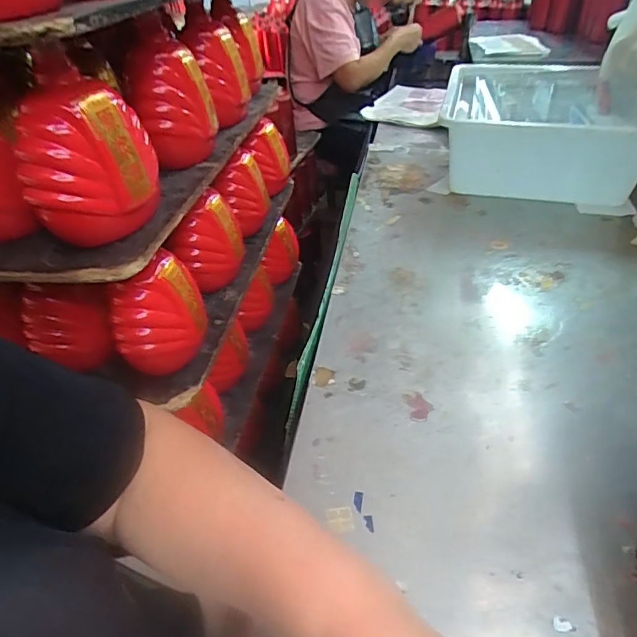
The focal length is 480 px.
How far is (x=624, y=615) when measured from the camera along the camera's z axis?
1.158ft

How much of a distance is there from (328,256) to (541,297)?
3.590 ft

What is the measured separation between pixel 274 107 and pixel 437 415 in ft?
2.70

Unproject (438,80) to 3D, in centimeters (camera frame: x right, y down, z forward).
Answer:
(35.8, -71.0, 142.1)

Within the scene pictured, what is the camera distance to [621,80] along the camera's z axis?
0.99m

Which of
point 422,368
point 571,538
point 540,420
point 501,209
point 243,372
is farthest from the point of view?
point 501,209

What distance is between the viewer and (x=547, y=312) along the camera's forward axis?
64.3cm

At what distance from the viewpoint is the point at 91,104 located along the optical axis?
0.37m

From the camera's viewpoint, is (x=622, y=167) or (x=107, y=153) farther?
(x=622, y=167)

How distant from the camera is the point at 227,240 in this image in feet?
2.10

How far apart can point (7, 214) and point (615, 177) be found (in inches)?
37.93

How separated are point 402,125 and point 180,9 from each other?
2.337 feet

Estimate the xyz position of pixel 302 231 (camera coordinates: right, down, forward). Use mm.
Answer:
(-49, -269, 1474)

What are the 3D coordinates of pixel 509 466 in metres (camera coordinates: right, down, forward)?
(0.182, 0.141, 0.453)

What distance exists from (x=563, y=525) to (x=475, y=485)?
7.5 cm

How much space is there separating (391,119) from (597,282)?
0.73 m

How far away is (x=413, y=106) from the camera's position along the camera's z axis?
50.21 inches

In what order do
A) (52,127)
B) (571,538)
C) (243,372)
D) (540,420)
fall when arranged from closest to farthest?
(52,127) → (571,538) → (540,420) → (243,372)

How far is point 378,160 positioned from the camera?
1.05m

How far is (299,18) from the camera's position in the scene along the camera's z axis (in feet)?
4.04

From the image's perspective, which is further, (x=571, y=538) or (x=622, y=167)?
(x=622, y=167)

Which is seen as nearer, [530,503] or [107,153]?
[107,153]

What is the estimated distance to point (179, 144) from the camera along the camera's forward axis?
51.6 cm
